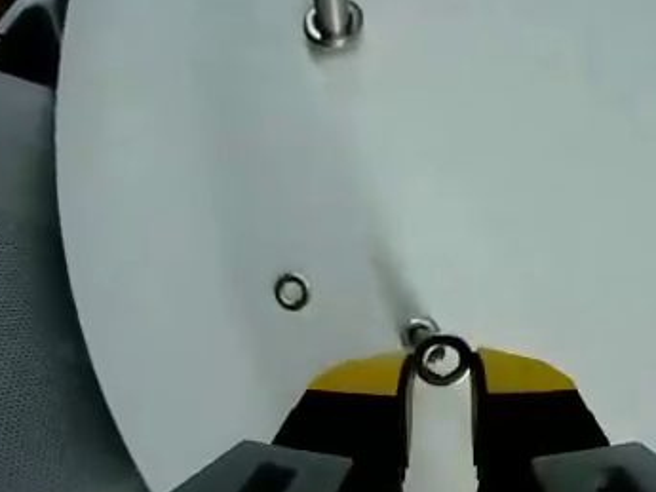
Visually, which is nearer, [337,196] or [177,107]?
[337,196]

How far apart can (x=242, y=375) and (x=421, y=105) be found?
17.8cm

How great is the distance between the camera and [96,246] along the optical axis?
226 mm

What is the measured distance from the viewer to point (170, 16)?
0.796 feet

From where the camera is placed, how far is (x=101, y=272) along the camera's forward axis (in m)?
0.22

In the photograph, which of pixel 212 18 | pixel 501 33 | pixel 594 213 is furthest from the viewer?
pixel 212 18

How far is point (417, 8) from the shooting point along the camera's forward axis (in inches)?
8.63

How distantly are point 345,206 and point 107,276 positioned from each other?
15.4 cm

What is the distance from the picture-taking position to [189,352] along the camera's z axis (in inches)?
8.29

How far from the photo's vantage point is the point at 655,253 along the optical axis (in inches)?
7.16

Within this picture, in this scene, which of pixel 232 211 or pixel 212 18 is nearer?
pixel 232 211

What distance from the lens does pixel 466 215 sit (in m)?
0.20

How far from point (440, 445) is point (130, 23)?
343 millimetres

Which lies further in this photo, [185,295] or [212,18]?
[212,18]

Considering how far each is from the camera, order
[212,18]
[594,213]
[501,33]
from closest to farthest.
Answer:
[594,213], [501,33], [212,18]

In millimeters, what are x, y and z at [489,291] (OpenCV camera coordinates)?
(81, 25, 194)

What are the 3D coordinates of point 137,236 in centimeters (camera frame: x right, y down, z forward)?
(-11.5, -0.1, 22.3)

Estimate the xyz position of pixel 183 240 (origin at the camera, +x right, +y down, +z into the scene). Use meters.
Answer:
(-0.082, -0.001, 0.218)

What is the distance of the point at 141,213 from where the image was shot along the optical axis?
0.22m

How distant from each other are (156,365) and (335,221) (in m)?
0.14

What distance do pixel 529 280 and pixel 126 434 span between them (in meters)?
0.26

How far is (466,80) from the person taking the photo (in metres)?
0.21

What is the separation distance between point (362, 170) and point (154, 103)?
14.3 cm
